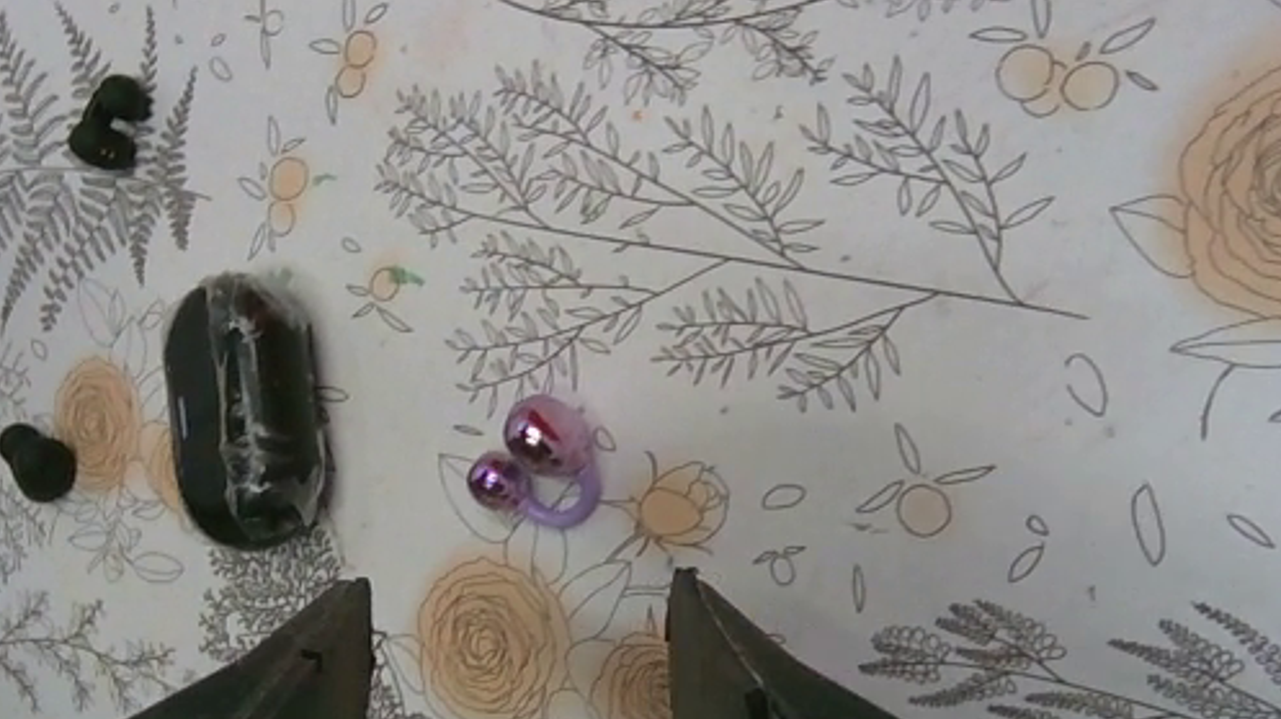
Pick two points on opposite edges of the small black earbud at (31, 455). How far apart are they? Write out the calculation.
Actual span ≈ 2.7 cm
Edge pixels: (5, 429), (69, 493)
Apparent span = sqrt((69 - 5)^2 + (493 - 429)^2) = 91 px
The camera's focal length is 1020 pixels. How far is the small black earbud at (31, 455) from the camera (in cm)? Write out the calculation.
Depth = focal length * actual span / apparent span = 1020 * 2.7 / 91 = 30.3 cm
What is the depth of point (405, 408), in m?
0.240
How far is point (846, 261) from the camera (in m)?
0.188
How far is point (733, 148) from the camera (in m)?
0.199
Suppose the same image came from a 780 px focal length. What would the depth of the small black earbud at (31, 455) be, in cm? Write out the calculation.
Depth = focal length * actual span / apparent span = 780 * 2.7 / 91 = 23.1 cm
